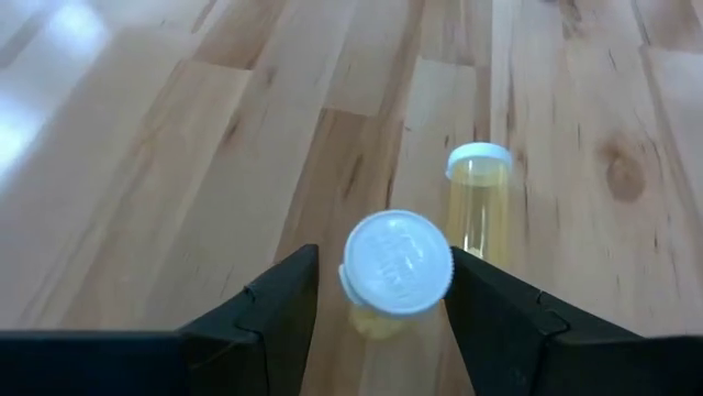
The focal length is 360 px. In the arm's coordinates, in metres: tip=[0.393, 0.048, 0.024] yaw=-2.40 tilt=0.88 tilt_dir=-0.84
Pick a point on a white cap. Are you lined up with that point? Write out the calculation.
White cap: at (397, 264)
Where the gripper would land if lowered vertically: (386, 263)
Offset right in the image: about 0.000 m
Offset up in the image: about -0.009 m
Image right, in the arm's axes = (cos(yaw), sin(yaw)) = (cos(-2.40), sin(-2.40)) = (-0.737, -0.675)
Image up, in the arm's axes = (-sin(yaw), cos(yaw)) = (0.675, -0.737)
Move = offset right * image right + offset up * image up = 0.000 * (-0.737, -0.675) + (-0.009) * (0.675, -0.737) = (-0.006, 0.007) m
Goal = tip + move = (0.393, 0.048) + (-0.006, 0.007) = (0.387, 0.055) m
Distance to move = sqrt((-0.006)^2 + 0.007^2) = 0.009 m
Lined up (within 0.02 m)? 0.009 < 0.02, so yes
